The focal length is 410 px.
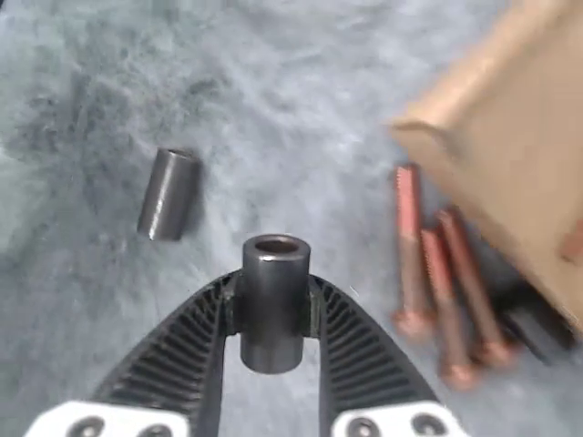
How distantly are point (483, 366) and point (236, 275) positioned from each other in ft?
0.416

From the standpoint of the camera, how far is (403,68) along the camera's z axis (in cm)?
16.7

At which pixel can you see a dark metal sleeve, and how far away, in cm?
(275,264), 10.9 cm

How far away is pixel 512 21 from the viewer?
0.135m

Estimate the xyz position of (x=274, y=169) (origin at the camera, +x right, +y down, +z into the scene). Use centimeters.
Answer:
(-1.1, -2.1, 17.1)

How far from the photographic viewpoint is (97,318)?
0.588ft

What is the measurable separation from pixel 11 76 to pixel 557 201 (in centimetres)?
22.8

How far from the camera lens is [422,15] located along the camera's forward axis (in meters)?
0.164

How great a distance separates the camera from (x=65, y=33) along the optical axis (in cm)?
15.6

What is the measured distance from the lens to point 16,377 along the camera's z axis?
0.599 feet

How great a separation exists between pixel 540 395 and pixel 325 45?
180 mm

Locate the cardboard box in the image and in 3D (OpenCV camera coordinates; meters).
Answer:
[510, 155], at (0.088, -0.027, 0.172)

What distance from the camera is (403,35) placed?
16.5 centimetres

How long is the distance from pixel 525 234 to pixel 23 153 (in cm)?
20.9

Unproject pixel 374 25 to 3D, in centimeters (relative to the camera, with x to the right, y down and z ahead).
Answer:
(2.9, -7.7, 16.3)

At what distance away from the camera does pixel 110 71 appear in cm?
15.9
